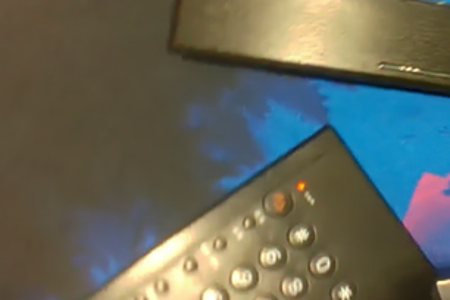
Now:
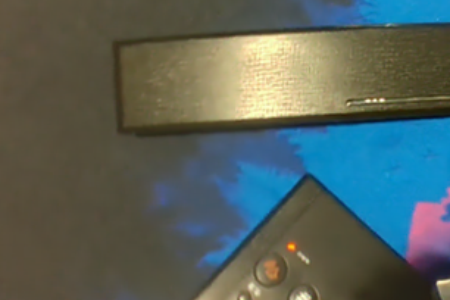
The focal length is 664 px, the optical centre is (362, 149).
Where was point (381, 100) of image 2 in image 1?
[412, 70]
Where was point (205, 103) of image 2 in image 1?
[251, 38]
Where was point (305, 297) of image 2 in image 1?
[303, 234]
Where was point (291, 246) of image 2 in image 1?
[301, 185]
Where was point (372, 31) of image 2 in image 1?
[419, 4]
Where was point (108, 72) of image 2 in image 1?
out of view
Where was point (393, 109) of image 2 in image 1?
[421, 80]
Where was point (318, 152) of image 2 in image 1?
[343, 106]
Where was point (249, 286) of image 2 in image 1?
[255, 212]
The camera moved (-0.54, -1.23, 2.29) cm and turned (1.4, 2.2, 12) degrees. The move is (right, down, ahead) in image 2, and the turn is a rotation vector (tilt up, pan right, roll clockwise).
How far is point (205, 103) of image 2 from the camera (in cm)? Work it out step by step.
Match in image 1: (251, 38)
Lens distortion: small
Corrected for the turn = (251, 38) rotated by (-1.4, -2.2, -12) degrees = (206, 82)
Shift in y = 82 - 103 = -21 px
Pixels from centre = 82 - 149 = -67 px
Depth = (focal length · move down - pixels from centre · move ahead) / shift = (664 · (-1.23) - (-67) · 2.29) / (-21) = (-816.72 - (-153.43)) / (-21) = -663.29 / (-21) = 31.6 cm
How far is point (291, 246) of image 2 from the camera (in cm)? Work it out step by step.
Match in image 1: (301, 185)
Lens distortion: small
Corrected for the turn = (301, 185) rotated by (-1.4, -2.2, -12) degrees = (286, 216)
Shift in y = 216 - 246 = -30 px
Pixels from centre = 216 - 149 = 67 px
Depth = (focal length · move down - pixels from centre · move ahead) / shift = (664 · (-1.23) - 67 · 2.29) / (-30) = (-816.72 - 153.43) / (-30) = -970.15 / (-30) = 32.3 cm
